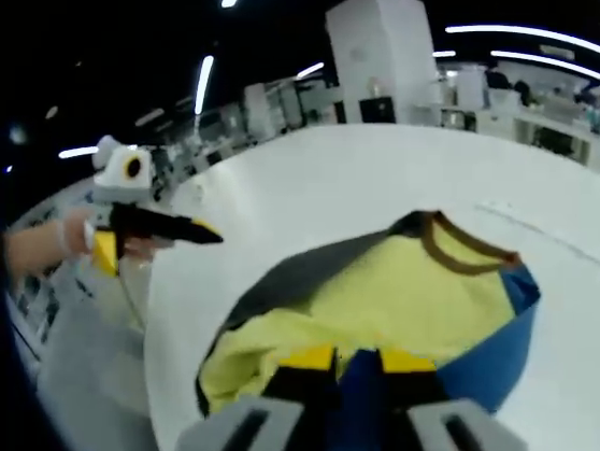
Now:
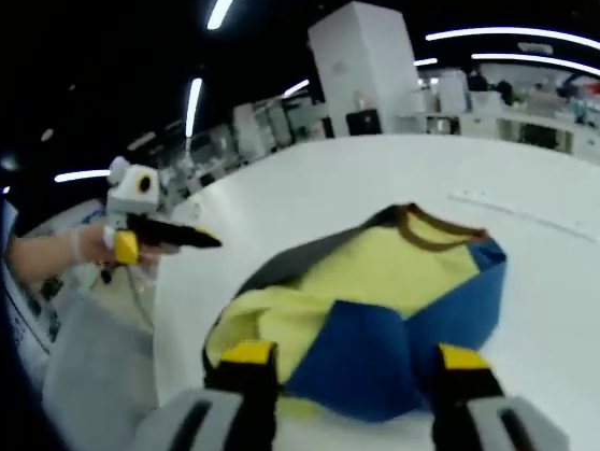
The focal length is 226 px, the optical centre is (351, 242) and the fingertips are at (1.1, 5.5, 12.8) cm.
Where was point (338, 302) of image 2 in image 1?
[360, 351]
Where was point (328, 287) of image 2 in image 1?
[341, 312]
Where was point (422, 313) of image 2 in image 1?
[458, 361]
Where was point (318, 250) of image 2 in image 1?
[333, 261]
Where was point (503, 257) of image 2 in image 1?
[536, 291]
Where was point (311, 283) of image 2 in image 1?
[321, 305]
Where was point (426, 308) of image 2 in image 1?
[463, 355]
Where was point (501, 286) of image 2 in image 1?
[533, 325]
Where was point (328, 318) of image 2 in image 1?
[348, 366]
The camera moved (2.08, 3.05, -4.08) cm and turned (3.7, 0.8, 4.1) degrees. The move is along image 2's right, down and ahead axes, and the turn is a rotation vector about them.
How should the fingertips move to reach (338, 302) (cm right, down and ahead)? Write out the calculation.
In image 1: (360, 351)
Lens distortion: too large to triangulate
Depth by eye ~ 16.9 cm
Right of the camera ~ -1.0 cm
Down from the camera ~ 4.7 cm
Offset = (right, down, depth) - fingertips = (-1.0, 4.7, 16.9) - (1.1, 5.5, 12.8) = (-2.1, -0.8, 4.1) cm
Between the fingers? no
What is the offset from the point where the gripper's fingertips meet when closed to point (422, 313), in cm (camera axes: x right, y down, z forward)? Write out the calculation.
In image 1: (458, 361)
Lens distortion: too large to triangulate
Depth by eye ~ 15.9 cm
Right of the camera ~ 5.3 cm
Down from the camera ~ 5.4 cm
Offset = (right, down, depth) - fingertips = (5.3, 5.4, 15.9) - (1.1, 5.5, 12.8) = (4.2, -0.1, 3.1) cm
Between the fingers? no
